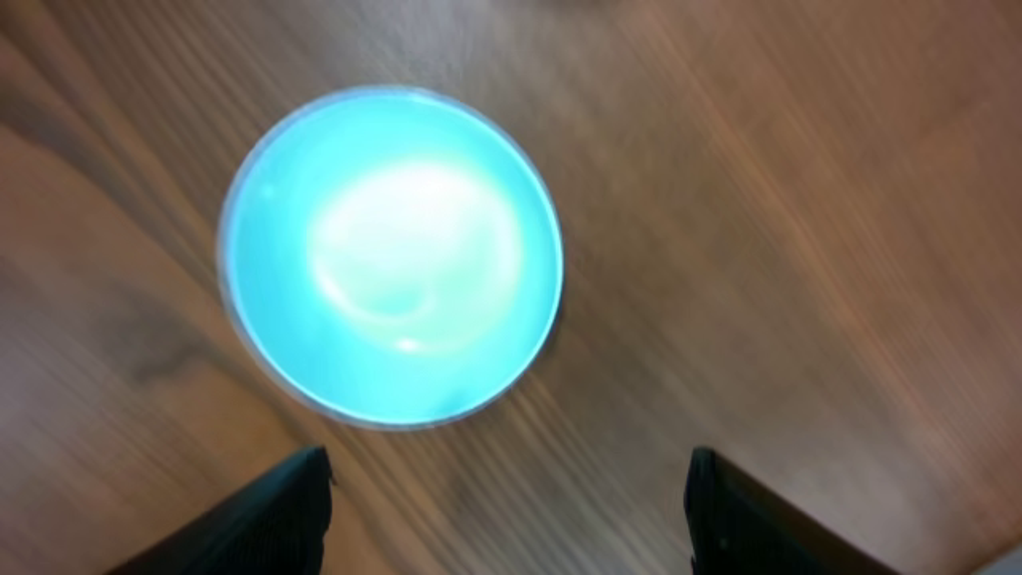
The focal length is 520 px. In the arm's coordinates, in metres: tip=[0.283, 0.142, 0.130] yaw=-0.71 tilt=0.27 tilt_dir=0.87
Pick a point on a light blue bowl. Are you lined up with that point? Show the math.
Light blue bowl: pixel (392, 257)
Spot straight below the gripper: (511, 304)
Offset right in the image ≈ -0.056 m
Offset up in the image ≈ 0.021 m
Image right, in the arm's axes = (cos(yaw), sin(yaw)) = (cos(-0.71), sin(-0.71)) = (0.758, -0.652)
Image up, in the arm's axes = (-sin(yaw), cos(yaw)) = (0.652, 0.758)
Move = offset right * image right + offset up * image up = -0.056 * (0.758, -0.652) + 0.021 * (0.652, 0.758) = (-0.029, 0.052) m
New position = tip + move = (0.283, 0.142) + (-0.029, 0.052) = (0.254, 0.194) m
Distance to move = sqrt((-0.029)^2 + 0.052^2) = 0.060 m
Lined up (within 0.02 m)? 0.060 >= 0.02, so no
